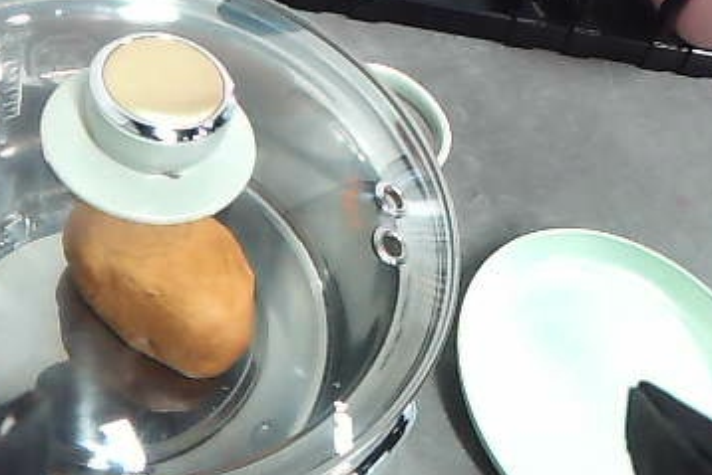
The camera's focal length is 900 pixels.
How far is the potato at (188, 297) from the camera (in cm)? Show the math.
Physical span ≈ 7.4 cm
Opposite edges: (74, 283), (253, 305)
Span in pixels = √((253 − 74)² + (305 − 283)²) = 180 px
Depth = focal length × physical span / span in pixels = 900 × 7.4 / 180 = 37.0 cm
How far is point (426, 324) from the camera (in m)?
0.34
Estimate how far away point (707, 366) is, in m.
0.55
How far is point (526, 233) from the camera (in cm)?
57.6
